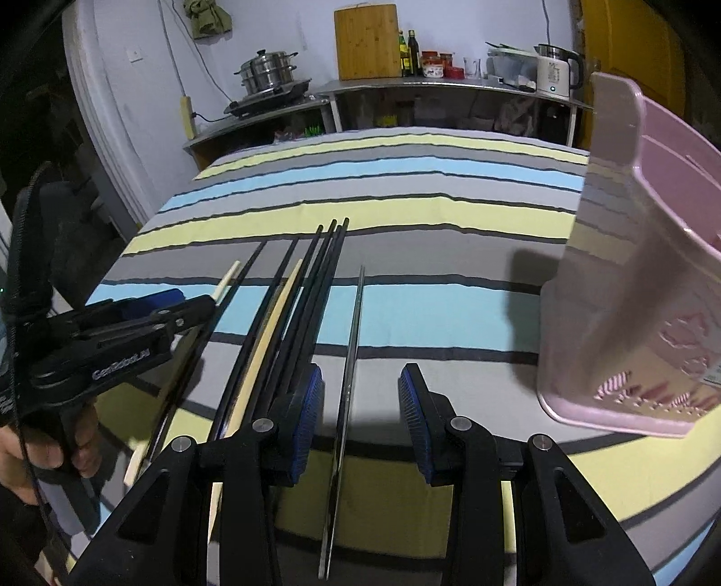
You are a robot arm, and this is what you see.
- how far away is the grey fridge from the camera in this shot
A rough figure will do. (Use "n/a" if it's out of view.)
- n/a
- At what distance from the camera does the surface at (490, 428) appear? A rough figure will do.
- The depth is 4 in.
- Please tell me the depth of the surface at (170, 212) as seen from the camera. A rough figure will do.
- 13 in or so.
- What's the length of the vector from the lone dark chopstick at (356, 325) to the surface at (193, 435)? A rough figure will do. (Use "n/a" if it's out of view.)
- 5 in or so.
